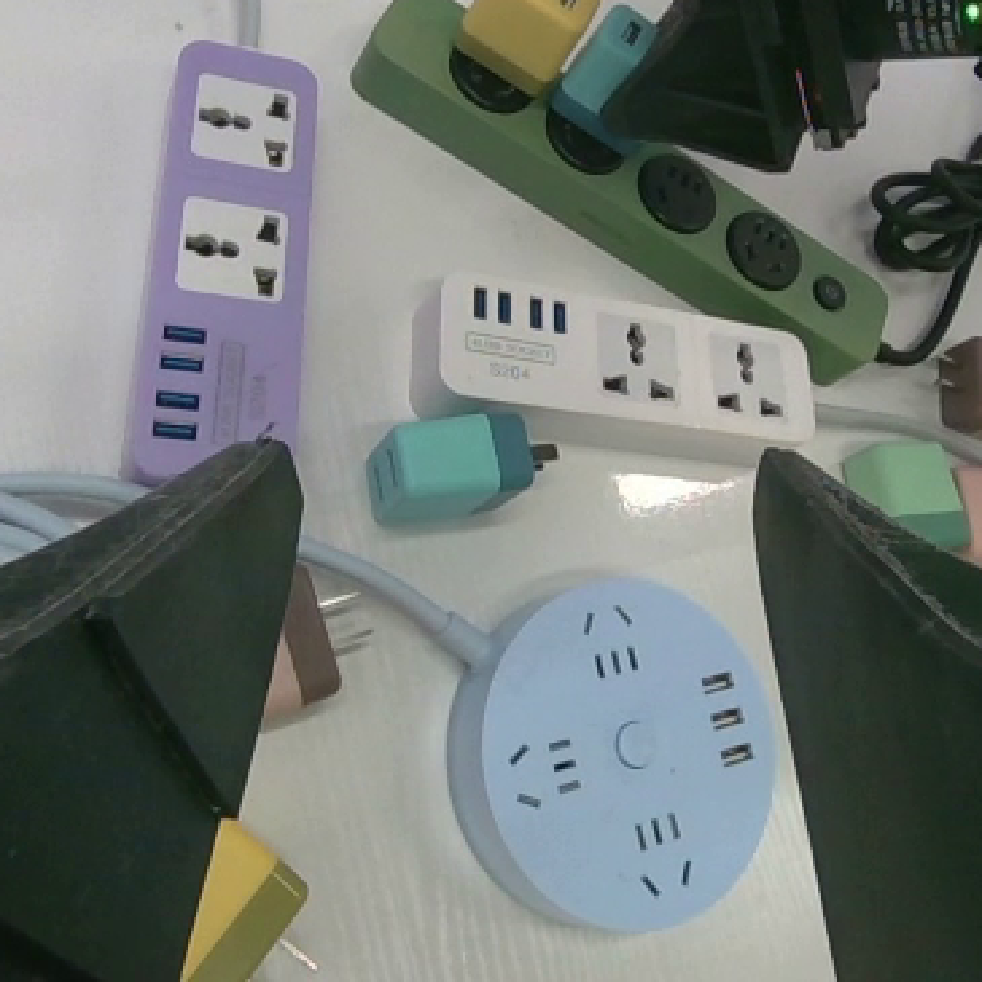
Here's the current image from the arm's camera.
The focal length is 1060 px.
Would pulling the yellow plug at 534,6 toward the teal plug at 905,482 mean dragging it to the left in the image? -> no
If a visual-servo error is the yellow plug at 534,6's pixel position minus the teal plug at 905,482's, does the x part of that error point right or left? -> left
